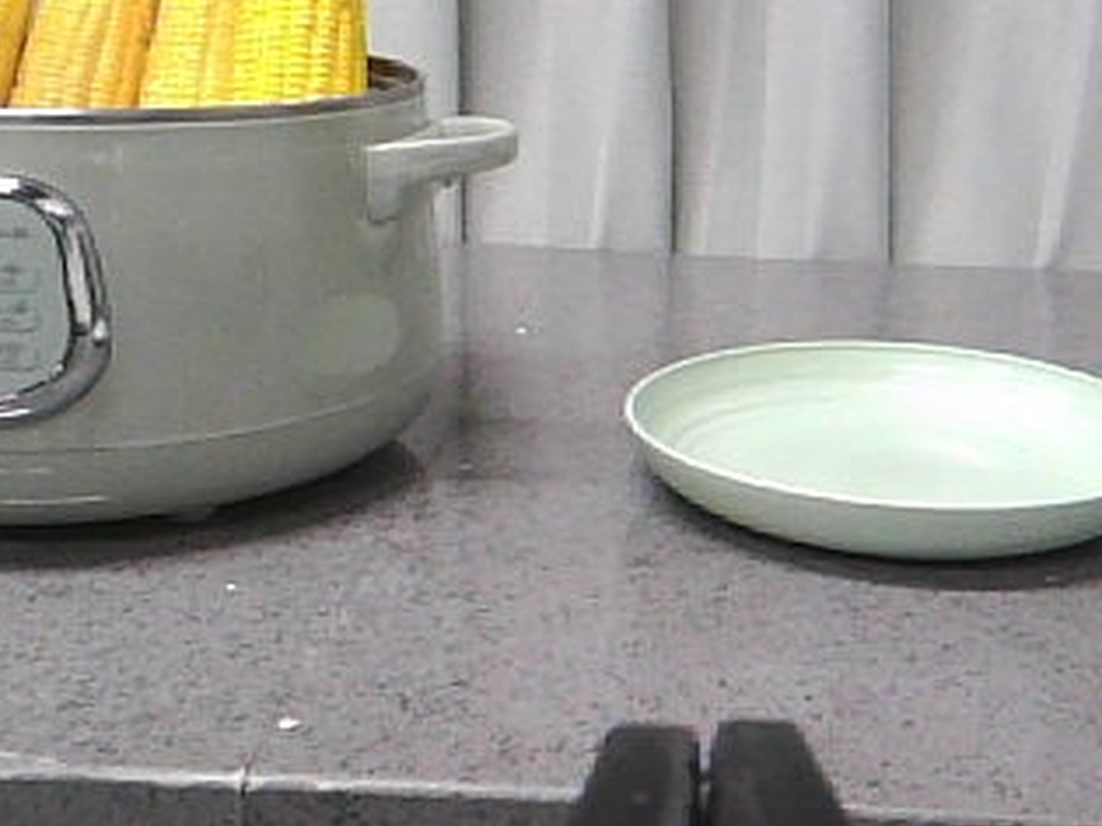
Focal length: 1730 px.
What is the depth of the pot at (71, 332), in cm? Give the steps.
Real size ≈ 12.2 cm
Edge pixels: (65, 519), (79, 113)
Apparent size = sqrt((79 - 65)^2 + (519 - 113)^2) = 406 px
Distance from the camera = focal length * real size / apparent size = 1730 * 12.2 / 406 = 52.0 cm
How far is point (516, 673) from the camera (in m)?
0.47
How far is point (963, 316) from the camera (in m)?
0.90
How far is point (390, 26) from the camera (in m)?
0.99
